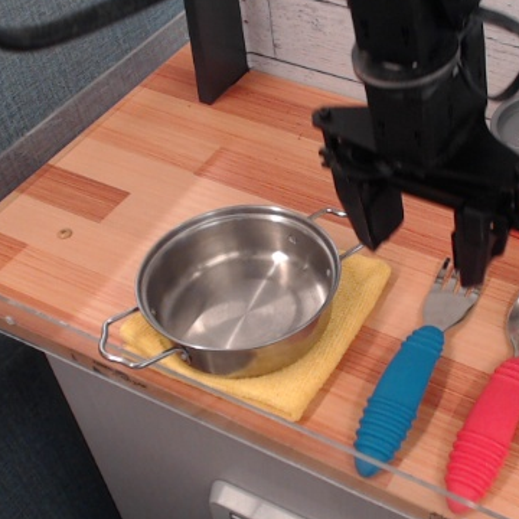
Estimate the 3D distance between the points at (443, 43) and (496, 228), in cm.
8.0
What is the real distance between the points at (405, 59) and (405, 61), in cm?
0.1
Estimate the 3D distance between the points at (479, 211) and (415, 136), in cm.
3.9
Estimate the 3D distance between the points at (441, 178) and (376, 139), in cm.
3.4
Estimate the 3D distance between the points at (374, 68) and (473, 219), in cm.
7.3
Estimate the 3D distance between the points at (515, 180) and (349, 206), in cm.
8.6
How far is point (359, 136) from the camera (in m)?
0.361
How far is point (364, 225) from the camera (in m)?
0.393
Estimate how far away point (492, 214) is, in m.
0.345
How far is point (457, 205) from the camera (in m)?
0.360
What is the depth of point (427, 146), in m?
0.335
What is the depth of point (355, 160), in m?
0.373
